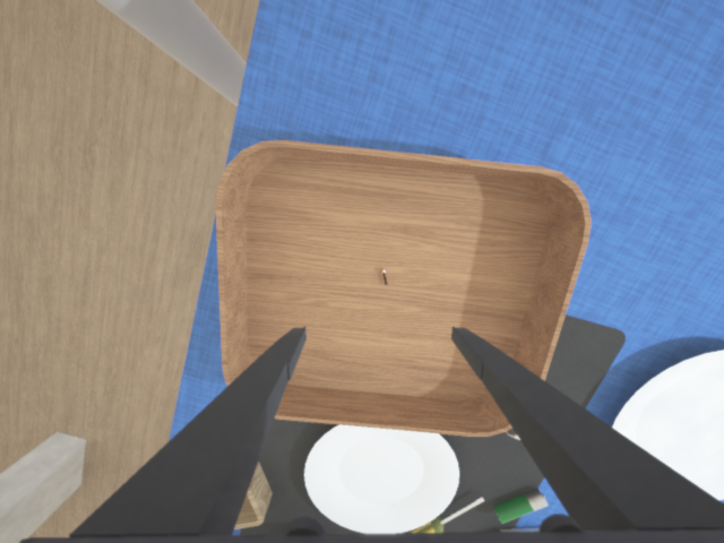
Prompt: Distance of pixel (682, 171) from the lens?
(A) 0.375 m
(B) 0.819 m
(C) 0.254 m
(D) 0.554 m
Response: C

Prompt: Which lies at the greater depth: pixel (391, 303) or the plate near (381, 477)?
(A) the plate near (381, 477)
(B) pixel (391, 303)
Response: A

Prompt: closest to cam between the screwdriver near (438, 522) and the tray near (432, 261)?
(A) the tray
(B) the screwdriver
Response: A

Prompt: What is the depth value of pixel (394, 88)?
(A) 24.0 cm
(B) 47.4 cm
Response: A

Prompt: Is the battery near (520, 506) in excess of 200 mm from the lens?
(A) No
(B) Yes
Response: B

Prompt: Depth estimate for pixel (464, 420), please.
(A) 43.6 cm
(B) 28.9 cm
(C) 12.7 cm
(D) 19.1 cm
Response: B

